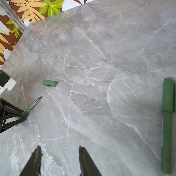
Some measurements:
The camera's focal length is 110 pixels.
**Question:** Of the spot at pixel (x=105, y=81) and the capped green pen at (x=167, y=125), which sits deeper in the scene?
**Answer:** the spot at pixel (x=105, y=81)

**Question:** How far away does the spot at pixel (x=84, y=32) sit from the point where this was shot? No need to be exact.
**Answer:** around 41 cm

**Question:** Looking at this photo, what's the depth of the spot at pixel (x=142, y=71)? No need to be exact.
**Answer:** around 27 cm

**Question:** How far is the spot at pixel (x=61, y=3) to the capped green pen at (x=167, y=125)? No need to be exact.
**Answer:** around 58 cm

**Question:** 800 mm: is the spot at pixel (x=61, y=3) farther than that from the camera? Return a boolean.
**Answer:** false

